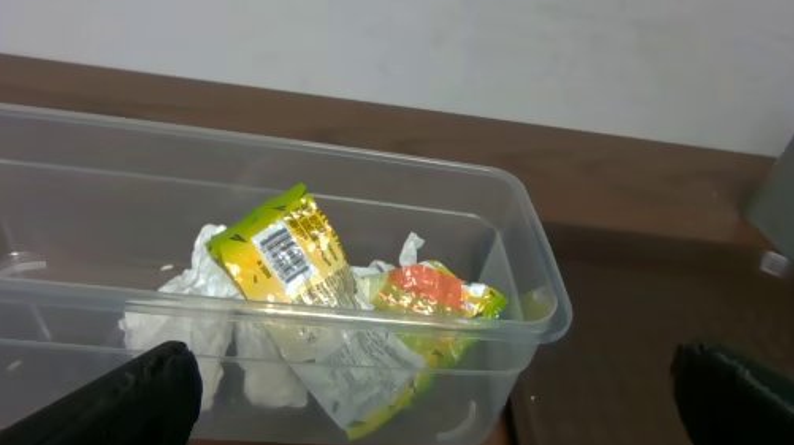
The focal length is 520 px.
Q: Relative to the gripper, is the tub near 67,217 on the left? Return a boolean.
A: true
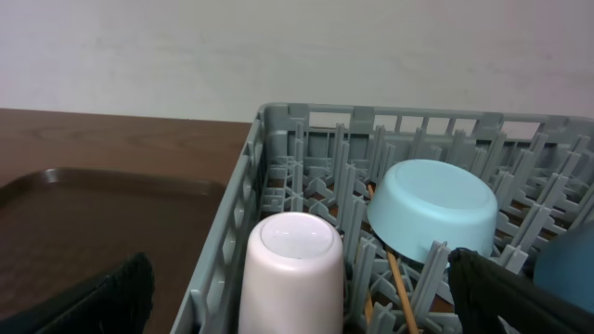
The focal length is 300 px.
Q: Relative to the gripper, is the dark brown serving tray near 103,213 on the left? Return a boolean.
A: true
